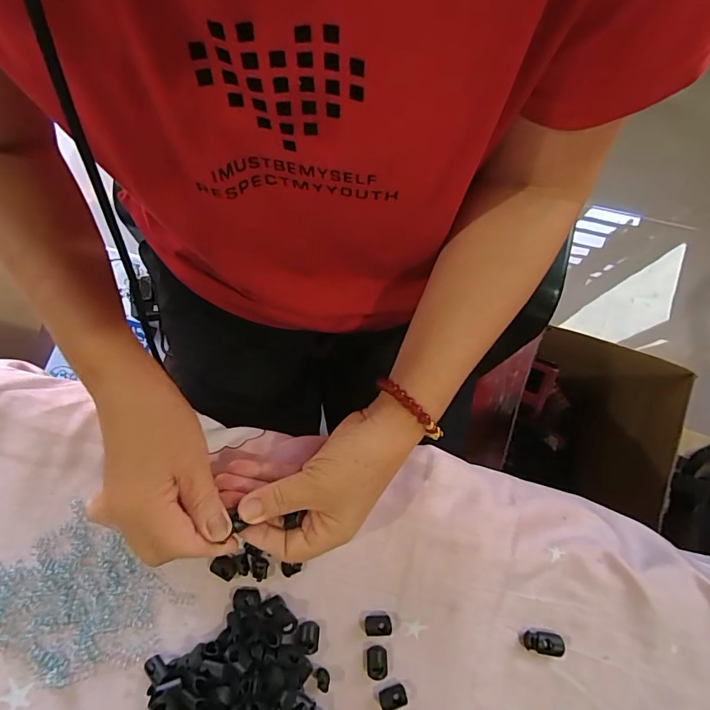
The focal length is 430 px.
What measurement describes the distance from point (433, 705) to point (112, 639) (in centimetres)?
24.9

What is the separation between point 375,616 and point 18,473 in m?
0.314

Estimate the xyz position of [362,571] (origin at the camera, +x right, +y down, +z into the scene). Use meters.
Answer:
(0.005, 0.171, 0.336)

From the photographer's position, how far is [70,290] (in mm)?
272

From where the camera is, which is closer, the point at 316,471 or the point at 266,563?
the point at 316,471

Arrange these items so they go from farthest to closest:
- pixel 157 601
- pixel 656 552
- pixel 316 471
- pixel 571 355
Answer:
pixel 571 355
pixel 656 552
pixel 157 601
pixel 316 471

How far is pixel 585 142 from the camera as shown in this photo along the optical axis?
0.255m

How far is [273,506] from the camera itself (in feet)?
0.961

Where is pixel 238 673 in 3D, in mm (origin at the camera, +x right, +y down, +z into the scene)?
(-85, 228, 298)

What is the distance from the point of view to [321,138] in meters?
0.230

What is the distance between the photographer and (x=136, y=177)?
0.837 ft

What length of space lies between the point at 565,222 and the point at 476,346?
0.335ft

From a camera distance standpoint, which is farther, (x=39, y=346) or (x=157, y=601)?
(x=39, y=346)

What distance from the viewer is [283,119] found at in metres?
0.222

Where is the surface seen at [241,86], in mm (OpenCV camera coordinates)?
(-54, -127, 207)

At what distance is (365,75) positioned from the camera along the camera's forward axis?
198 mm

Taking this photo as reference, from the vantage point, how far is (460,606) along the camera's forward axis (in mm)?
333

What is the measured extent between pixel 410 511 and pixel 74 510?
272 mm

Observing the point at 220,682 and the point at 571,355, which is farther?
the point at 571,355

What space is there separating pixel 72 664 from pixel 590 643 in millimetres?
403

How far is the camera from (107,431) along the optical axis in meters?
0.262

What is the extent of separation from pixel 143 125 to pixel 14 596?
361mm

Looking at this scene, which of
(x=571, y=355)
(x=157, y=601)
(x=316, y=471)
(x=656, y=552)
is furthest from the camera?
(x=571, y=355)
